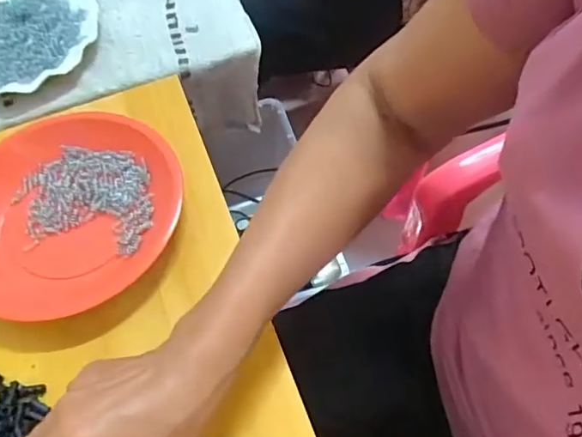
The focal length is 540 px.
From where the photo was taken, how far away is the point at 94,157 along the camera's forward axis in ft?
1.56

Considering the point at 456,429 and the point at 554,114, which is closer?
the point at 554,114

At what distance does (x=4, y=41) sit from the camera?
1.976ft

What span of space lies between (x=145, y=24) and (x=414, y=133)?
39.1 centimetres

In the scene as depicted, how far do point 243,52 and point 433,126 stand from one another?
29.5 cm

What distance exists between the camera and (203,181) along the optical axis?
46.2cm

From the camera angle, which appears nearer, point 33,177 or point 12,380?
point 12,380

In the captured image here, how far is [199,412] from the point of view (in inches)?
12.01

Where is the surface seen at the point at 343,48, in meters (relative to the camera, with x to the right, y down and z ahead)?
(0.079, -0.256, 0.837)

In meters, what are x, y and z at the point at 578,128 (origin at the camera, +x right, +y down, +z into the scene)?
(0.109, -0.034, 0.214)

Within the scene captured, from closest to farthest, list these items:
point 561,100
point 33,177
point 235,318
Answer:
point 561,100, point 235,318, point 33,177

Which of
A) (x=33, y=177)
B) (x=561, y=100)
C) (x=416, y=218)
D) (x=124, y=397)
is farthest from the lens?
(x=416, y=218)

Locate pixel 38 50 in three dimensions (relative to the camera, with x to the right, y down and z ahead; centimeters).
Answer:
(-27.8, -18.4, 58.9)

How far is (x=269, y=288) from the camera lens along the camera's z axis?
34.0 centimetres

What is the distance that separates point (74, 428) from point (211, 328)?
0.09 meters

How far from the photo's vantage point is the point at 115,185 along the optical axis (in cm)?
45.7

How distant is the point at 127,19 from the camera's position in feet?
2.04

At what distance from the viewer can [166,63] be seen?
0.58 metres

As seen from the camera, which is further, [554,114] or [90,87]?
[90,87]

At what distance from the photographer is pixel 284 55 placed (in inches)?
32.31

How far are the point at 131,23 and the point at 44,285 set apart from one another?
1.129 feet

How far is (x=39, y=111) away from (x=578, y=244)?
1.716 feet

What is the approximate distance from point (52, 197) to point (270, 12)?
464mm
